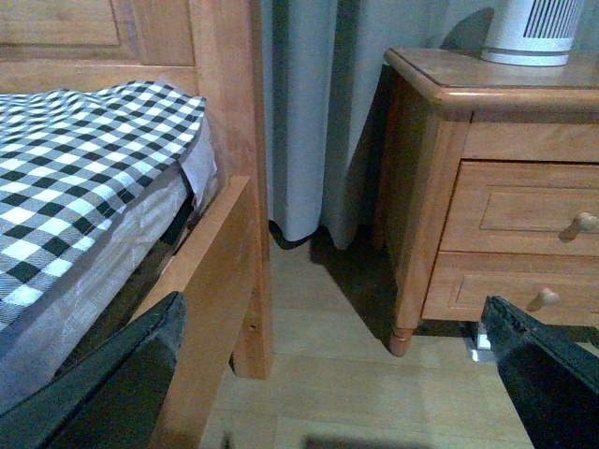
Operator: Checking: how far is the black-and-white checked cover at (84, 167) from my camera right now, in centimetres? Number only.
Robot: 23.4
Operator: Give me the range from the camera to the surface at (51, 344). Measure in centimetres. Number only.
Robot: 18.5
Operator: Of the two, the surface at (160, 387) and the surface at (372, 371), which is closest to the camera?
Robot: surface at (160, 387)
Operator: what depth is the surface at (315, 405) at
Measure in centimetres. Number only.
Robot: 62.6
Operator: Give me the range from the camera to the surface at (443, 359). Measure in centimetres. Number only.
Robot: 69.7
